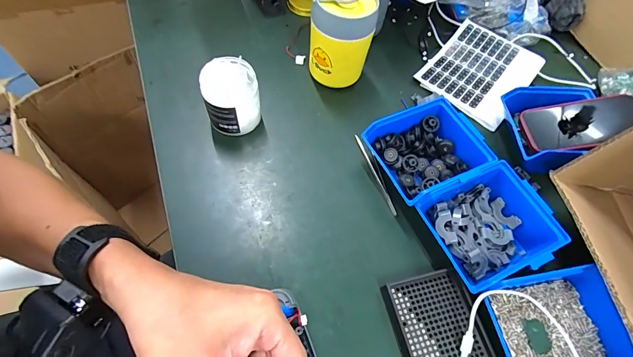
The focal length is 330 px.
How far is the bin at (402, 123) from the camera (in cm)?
44.0
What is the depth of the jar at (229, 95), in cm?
45.6
